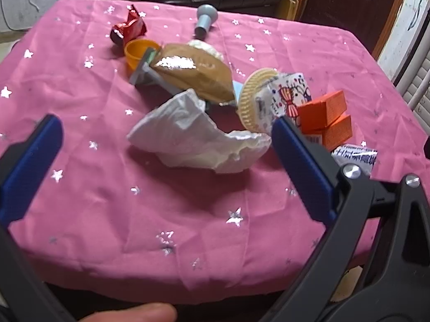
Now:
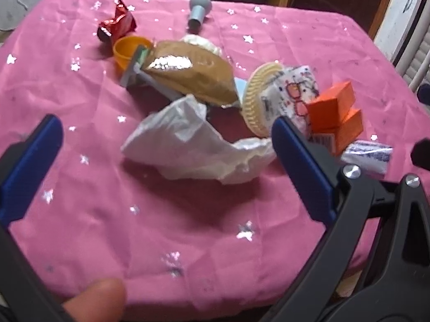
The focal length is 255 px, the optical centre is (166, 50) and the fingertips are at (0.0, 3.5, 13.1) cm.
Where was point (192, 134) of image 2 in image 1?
[190, 122]
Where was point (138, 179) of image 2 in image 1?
[141, 166]
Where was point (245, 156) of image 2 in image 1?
[237, 147]
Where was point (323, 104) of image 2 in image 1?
[312, 107]
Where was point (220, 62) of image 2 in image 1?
[220, 66]
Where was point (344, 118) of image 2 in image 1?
[332, 122]
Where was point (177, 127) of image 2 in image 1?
[178, 117]
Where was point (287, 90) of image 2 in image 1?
[280, 93]
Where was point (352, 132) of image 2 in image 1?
[340, 136]
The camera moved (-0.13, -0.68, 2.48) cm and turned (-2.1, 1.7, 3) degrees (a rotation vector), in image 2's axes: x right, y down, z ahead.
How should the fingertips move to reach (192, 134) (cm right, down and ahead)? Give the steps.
Match in image 1: (190, 122)
Lens distortion: small
Without the rotation = (190, 122) rotated by (2.1, -1.7, -3) degrees = (186, 111)
Parallax in y = 111 - 134 = -23 px
Pixels from centre = 111 - 50 = 61 px
Depth = (focal length × move down - pixels from centre × move ahead) / parallax = (255 × (-0.68) - 61 × 2.48) / (-23) = (-173.4 - 151.28) / (-23) = -324.68 / (-23) = 14.1 cm
Right of the camera ≈ 1.5 cm
Down from the camera ≈ 4.9 cm
From the fingertips = (right, down, depth) - fingertips = (1.5, 4.9, 14.1) - (0.0, 3.5, 13.1) = (1.5, 1.4, 1.0) cm
Would the fingertips close on that exact spot? maybe
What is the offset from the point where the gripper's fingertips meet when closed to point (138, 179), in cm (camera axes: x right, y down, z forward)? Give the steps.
Match in image 1: (141, 166)
Lens distortion: too large to triangulate
Estimated depth ≈ 16.1 cm
Right of the camera ≈ -1.9 cm
Down from the camera ≈ 9.1 cm
From the fingertips = (right, down, depth) - fingertips = (-1.9, 9.1, 16.1) - (0.0, 3.5, 13.1) = (-1.9, 5.6, 3.0) cm
Would the fingertips close on that exact spot? no
